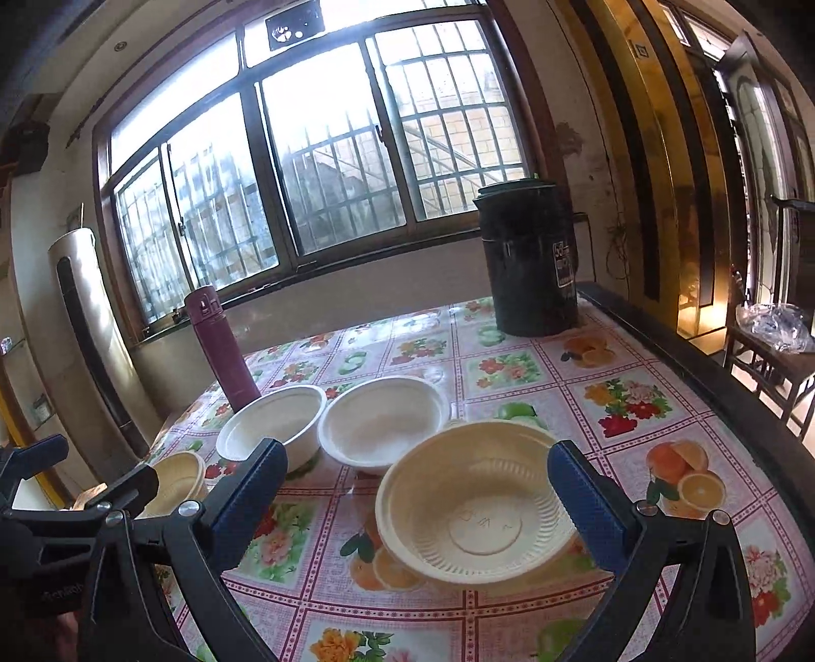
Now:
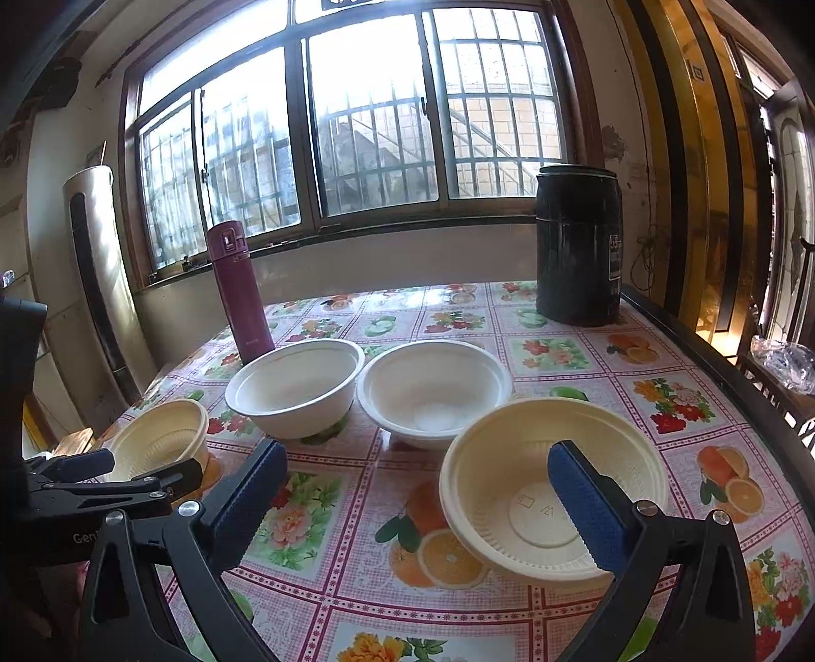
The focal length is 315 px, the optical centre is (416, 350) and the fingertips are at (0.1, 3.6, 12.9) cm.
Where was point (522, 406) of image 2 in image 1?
[451, 433]
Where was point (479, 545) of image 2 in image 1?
[408, 560]
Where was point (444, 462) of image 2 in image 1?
[379, 491]
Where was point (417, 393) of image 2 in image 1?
[376, 426]
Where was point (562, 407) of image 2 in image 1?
[490, 429]
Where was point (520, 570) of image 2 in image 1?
[448, 578]
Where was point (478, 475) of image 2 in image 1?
[417, 498]
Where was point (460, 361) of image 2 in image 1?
[411, 393]
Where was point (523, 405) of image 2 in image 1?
[452, 432]
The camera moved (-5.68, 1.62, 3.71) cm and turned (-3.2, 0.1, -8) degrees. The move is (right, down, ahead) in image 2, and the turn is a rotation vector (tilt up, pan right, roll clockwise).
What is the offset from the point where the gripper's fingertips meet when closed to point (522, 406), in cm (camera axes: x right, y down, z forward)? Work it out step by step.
Match in image 1: (451, 433)
Lens distortion: small
Corrected for the turn = (451, 433) rotated by (3.2, -0.1, 8) degrees = (439, 418)
Disparity in x = 439 - 522 = -83 px
Pixels from centre = 439 - 416 = 23 px
Depth = (focal length * move right - pixels from centre * move ahead) / disparity = (315 * (-5.68) - 23 * 3.71) / (-83) = (-1789.2 - 85.33) / (-83) = -1874.53 / (-83) = 22.6 cm
Right of the camera ≈ 8.1 cm
Down from the camera ≈ 4.3 cm
From the fingertips = (right, down, depth) - fingertips = (8.1, 4.3, 22.6) - (0.1, 3.6, 12.9) = (8.0, 0.7, 9.7) cm
Would closing now pinch that exact spot? no
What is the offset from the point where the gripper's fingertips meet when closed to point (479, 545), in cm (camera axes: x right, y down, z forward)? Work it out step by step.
Match in image 1: (408, 560)
Lens distortion: too large to triangulate
Depth ≈ 12.7 cm
Right of the camera ≈ 3.0 cm
Down from the camera ≈ 9.3 cm
From the fingertips = (right, down, depth) - fingertips = (3.0, 9.3, 12.7) - (0.1, 3.6, 12.9) = (2.9, 5.7, -0.2) cm
Would closing now pinch that exact spot? no
